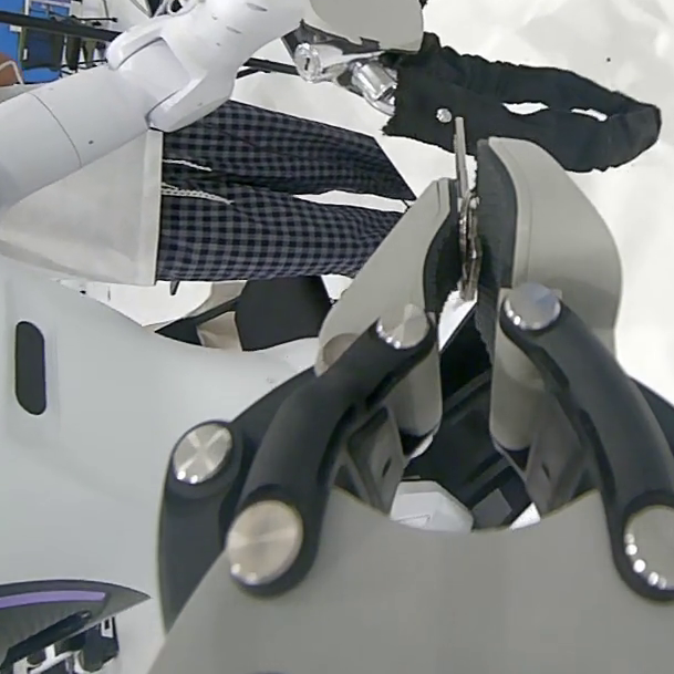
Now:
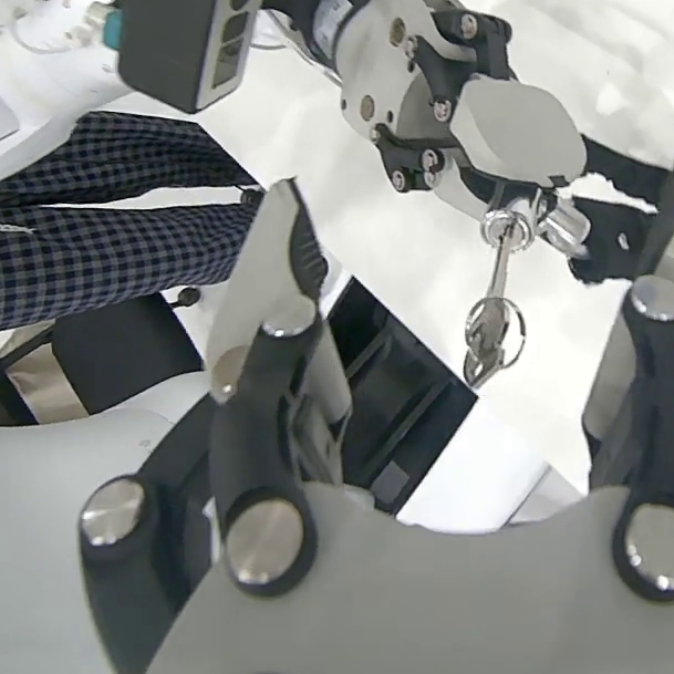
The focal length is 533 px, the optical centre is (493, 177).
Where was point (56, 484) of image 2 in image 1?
[193, 389]
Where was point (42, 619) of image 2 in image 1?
[149, 490]
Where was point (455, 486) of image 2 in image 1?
hidden
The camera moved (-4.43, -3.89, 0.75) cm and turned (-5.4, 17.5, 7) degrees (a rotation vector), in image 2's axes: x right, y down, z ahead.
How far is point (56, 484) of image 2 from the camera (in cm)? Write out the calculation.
Same point in image 1: (193, 389)
Lens distortion: too large to triangulate
Estimated depth ≈ 35.0 cm
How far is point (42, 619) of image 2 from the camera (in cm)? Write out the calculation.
Same point in image 1: (149, 490)
Lens distortion: too large to triangulate
Estimated depth ≈ 27.6 cm
